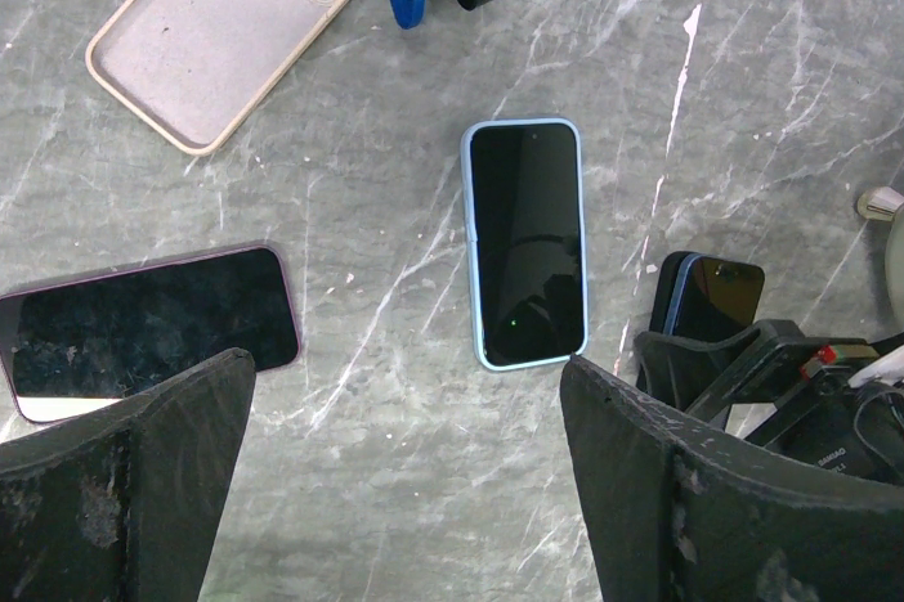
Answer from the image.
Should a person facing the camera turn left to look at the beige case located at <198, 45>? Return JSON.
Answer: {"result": "no"}
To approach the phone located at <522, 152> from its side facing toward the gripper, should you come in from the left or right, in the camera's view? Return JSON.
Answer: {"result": "left"}
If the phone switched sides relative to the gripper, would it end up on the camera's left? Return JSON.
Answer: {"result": "yes"}
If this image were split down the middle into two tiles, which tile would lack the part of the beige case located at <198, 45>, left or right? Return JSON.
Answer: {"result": "right"}
